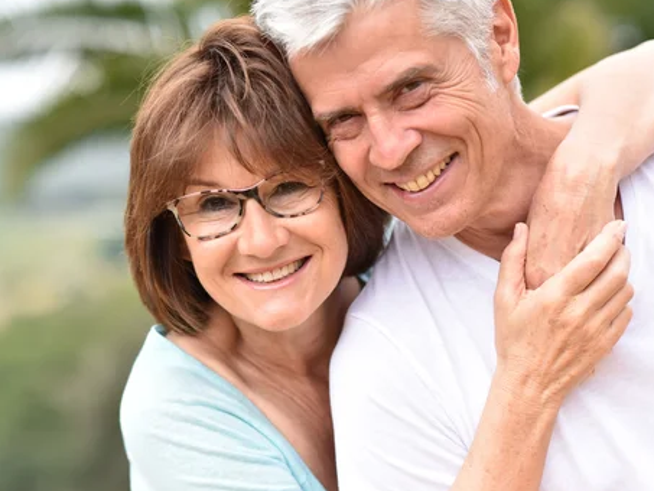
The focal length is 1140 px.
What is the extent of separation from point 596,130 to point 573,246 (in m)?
0.33

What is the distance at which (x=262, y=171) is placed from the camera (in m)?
2.53

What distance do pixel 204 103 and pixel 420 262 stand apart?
64 cm

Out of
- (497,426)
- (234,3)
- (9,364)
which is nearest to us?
(497,426)

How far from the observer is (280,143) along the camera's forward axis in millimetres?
2524

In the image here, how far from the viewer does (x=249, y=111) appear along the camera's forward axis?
2531 millimetres

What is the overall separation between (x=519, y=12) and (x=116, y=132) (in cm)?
292

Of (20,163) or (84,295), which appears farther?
(84,295)

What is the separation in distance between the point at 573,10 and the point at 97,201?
20.1ft

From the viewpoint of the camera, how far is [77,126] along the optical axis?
26.1 ft

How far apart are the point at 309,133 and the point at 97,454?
23.3 ft

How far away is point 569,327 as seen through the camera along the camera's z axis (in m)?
2.39

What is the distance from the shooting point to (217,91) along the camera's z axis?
102 inches

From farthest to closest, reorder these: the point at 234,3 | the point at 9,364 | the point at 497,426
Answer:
the point at 9,364, the point at 234,3, the point at 497,426

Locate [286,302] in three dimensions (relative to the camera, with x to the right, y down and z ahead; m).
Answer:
(-0.09, 0.13, 2.67)

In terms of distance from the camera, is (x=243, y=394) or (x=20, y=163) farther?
(x=20, y=163)

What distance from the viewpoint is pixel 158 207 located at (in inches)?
105

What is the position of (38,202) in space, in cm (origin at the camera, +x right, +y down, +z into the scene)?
(-268, -40, 1055)

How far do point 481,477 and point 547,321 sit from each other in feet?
1.16

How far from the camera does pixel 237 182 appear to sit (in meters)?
2.54

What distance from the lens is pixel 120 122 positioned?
7.97 meters

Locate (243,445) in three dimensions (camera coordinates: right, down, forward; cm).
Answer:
(-20, 47, 271)
